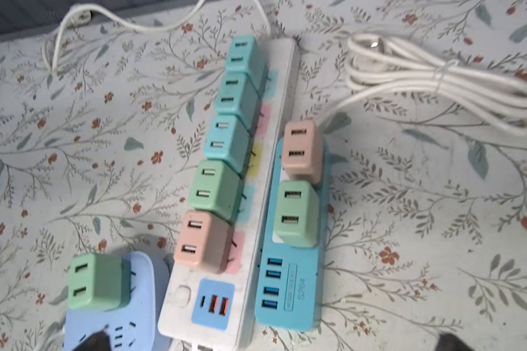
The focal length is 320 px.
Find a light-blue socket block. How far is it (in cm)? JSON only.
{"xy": [247, 62], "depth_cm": 30.8}
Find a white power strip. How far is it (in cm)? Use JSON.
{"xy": [208, 340], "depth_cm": 26.5}
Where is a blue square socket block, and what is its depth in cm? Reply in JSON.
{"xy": [128, 324], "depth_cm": 29.1}
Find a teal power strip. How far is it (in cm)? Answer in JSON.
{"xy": [288, 298], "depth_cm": 25.8}
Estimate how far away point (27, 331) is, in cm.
35.3
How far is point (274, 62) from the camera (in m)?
0.358
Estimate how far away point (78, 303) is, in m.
0.262
